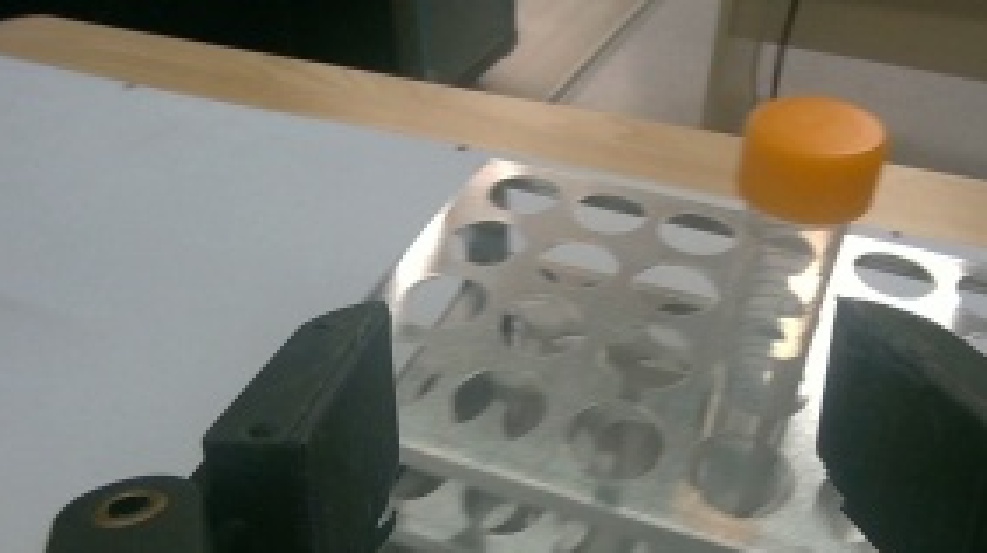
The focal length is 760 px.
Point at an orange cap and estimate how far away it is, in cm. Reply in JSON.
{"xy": [810, 138], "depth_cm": 10.9}
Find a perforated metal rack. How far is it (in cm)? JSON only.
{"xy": [624, 530], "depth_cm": 12.0}
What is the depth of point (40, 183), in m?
0.340
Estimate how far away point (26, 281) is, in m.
0.288
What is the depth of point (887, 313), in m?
0.095
